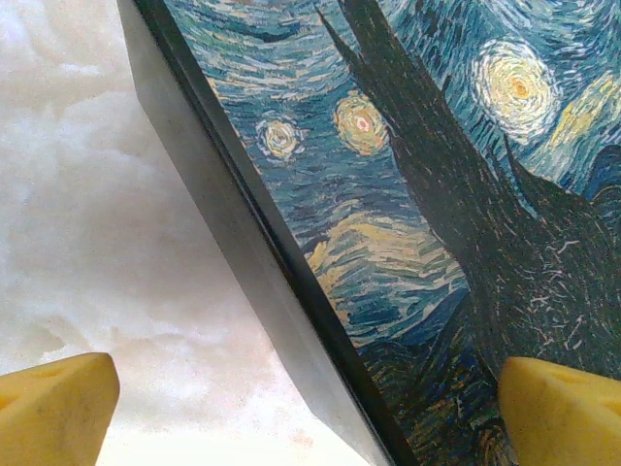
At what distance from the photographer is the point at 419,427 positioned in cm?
9.1

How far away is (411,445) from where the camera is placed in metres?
0.090

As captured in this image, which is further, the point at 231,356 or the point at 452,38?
the point at 231,356

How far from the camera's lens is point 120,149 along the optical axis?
156 mm

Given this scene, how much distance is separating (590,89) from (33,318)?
0.210m

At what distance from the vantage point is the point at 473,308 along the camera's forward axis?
0.101m

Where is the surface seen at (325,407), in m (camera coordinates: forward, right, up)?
(0.131, 0.007, -0.059)

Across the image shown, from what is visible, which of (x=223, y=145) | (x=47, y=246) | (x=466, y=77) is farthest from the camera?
(x=47, y=246)

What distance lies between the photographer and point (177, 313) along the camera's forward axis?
0.154m

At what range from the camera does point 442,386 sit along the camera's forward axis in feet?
0.311

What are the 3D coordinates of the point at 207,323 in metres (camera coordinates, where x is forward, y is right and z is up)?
(0.157, -0.040, -0.036)

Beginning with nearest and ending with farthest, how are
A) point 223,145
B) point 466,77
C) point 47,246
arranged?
point 223,145, point 466,77, point 47,246

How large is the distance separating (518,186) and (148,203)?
13.4 centimetres

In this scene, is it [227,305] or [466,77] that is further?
[227,305]

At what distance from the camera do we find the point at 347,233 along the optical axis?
0.309 ft

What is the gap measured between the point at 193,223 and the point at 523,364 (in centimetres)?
12.7

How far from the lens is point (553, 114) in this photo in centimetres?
11.9

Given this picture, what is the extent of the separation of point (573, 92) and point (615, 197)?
1.43 inches

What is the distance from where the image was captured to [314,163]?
9.5cm

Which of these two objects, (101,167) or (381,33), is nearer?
(381,33)

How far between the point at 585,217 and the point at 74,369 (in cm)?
14.3

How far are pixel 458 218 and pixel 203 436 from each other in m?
0.126

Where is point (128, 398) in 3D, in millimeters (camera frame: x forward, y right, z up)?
(144, -67, -62)
